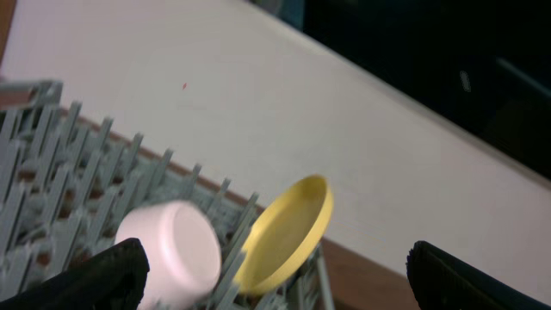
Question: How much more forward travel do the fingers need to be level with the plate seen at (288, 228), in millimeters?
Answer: 239 mm in the pointing direction.

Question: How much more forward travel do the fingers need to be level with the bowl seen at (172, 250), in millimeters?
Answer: 118 mm in the pointing direction.

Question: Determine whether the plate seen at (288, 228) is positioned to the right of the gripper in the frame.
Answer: yes

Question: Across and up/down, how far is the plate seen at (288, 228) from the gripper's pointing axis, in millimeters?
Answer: Shift 16 mm to the right and 194 mm down.

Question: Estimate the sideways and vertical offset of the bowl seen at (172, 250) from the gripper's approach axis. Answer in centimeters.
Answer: Aligning the claw with the bowl seen at (172, 250) in the gripper frame takes 9.5 cm to the left and 11.6 cm down.

